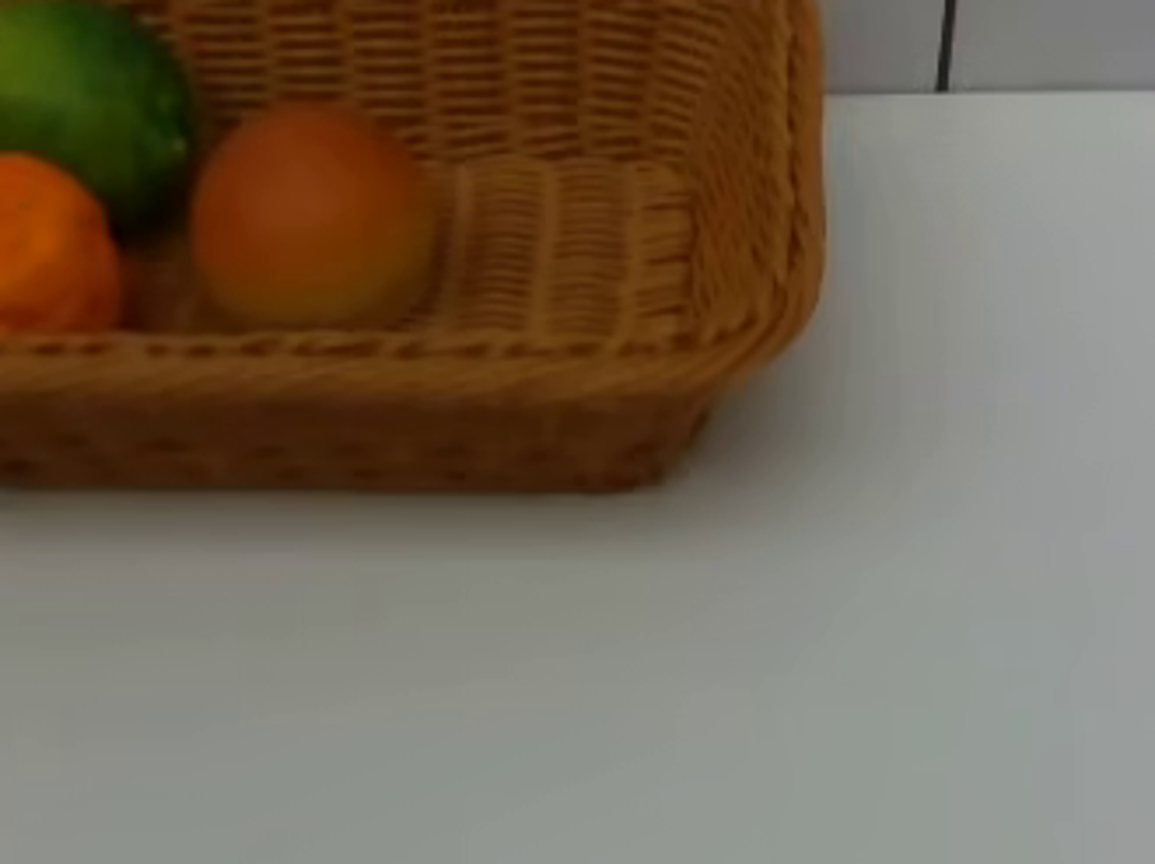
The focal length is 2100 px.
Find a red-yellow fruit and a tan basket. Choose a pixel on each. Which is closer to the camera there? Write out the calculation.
Red-yellow fruit: at (313, 208), depth ≈ 55.4 cm
Tan basket: at (610, 96), depth ≈ 62.8 cm
Compare the depths: 55.4 < 62.8
Closer: red-yellow fruit
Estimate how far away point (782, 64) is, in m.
0.57
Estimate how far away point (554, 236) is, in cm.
61.8
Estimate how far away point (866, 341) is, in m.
0.59
